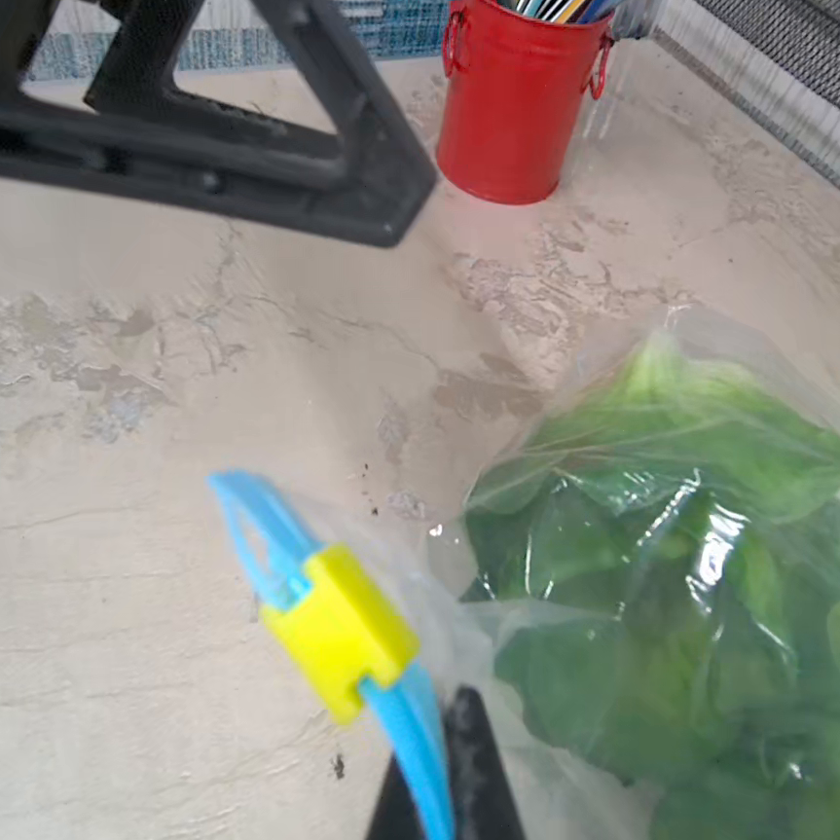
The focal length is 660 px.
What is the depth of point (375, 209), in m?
0.12
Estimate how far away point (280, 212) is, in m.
0.12
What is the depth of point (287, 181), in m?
0.11
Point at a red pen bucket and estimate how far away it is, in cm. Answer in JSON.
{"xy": [521, 64], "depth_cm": 38.7}
